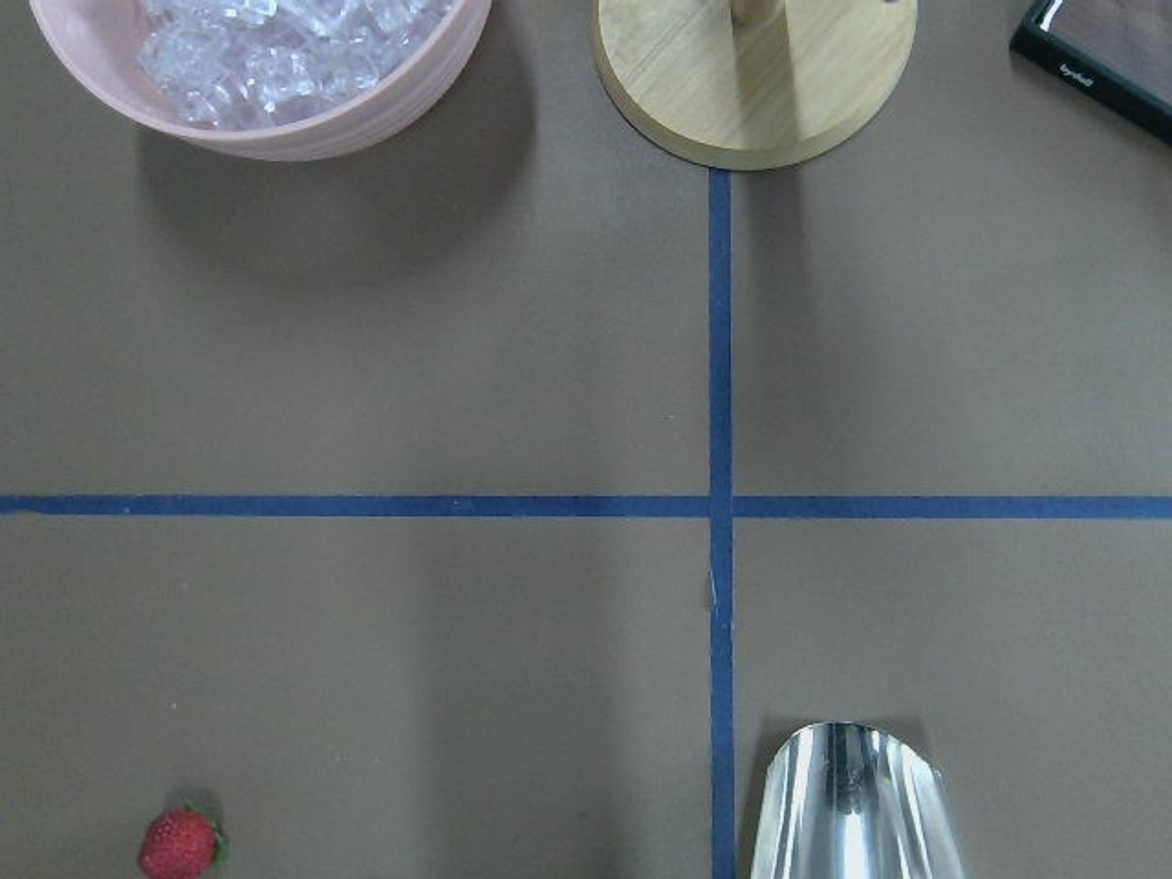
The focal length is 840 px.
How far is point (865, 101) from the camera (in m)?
0.39
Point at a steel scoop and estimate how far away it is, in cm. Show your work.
Position in the image: (852, 810)
Endpoints: (764, 801), (944, 801)
Apparent span = 944 − 764 = 180 px
True span ≈ 7.5 cm
Depth = focal length × true span ÷ apparent span = 840 × 7.5 ÷ 180 = 35.0 cm
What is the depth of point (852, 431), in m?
0.38
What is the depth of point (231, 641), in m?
0.40
